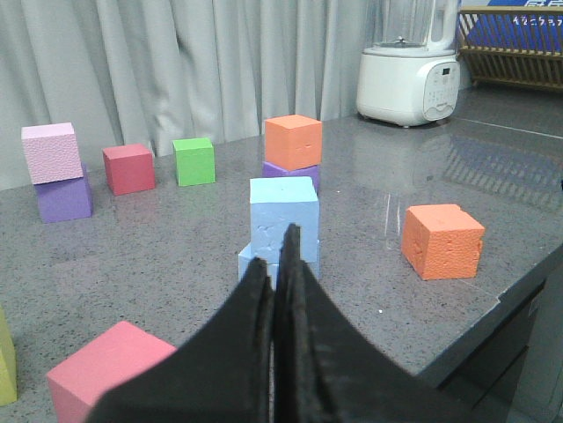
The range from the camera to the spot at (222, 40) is 85.4 centimeters.
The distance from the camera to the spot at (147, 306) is 42.5 centimeters.
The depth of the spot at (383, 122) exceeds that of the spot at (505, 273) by 61.6 centimeters.
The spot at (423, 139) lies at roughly 96.2 centimeters from the camera.
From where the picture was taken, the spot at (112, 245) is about 53.1 centimeters away.
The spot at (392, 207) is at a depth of 63.5 centimeters.
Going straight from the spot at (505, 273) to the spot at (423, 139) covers 53.0 centimeters.
